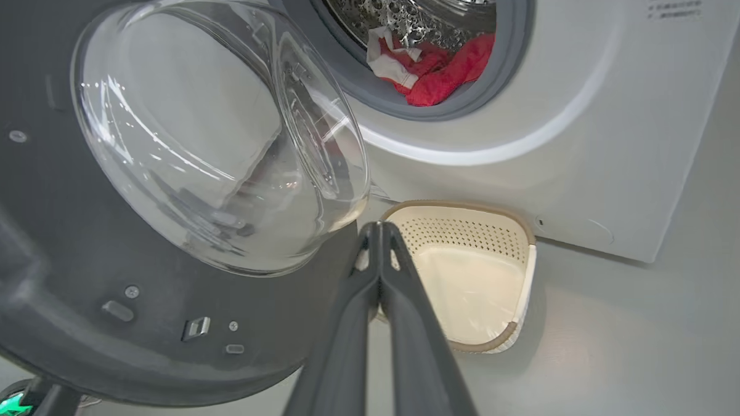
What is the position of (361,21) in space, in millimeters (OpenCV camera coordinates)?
(-13, -289, 488)

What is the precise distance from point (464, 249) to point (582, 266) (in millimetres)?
199

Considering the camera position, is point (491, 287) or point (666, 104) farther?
point (491, 287)

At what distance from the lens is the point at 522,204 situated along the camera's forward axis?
0.468 meters

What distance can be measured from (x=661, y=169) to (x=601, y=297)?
0.261 metres

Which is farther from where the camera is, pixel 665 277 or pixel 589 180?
pixel 665 277

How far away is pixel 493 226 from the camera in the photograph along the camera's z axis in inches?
20.35

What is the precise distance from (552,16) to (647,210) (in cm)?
26.3

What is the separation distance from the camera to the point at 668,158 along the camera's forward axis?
29.0 centimetres

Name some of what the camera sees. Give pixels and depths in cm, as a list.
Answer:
- clothes [442, 69]: 44.3 cm
- basket [460, 207]: 52.5 cm

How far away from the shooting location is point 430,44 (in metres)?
0.484

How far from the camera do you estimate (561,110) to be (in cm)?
32.0

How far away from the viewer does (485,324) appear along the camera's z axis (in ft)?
1.741

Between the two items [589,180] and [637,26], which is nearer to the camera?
[637,26]

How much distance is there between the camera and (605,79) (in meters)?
0.265

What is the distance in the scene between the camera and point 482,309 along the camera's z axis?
55.1 centimetres

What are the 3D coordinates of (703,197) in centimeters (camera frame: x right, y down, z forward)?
(54.8, -1.7, 48.4)

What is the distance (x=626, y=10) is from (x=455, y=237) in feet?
1.379
